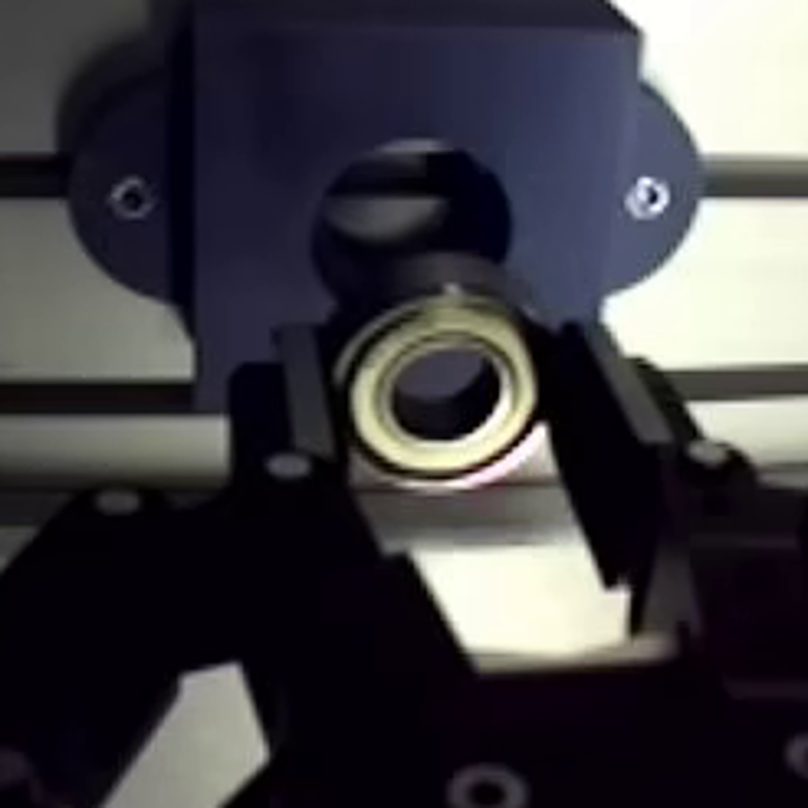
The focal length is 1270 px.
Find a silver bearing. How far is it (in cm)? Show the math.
Pixel: (441, 438)
Endpoints: (353, 418), (533, 366)
Size in the image = √((533 - 353)² + (418 - 366)²) = 187 px
Real size ≈ 2.7 cm
Depth = focal length · real size / size in the image = 1270 · 2.7 / 187 = 18.3 cm
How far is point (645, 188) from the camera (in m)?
0.23
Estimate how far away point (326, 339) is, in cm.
17.7
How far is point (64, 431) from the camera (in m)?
0.26
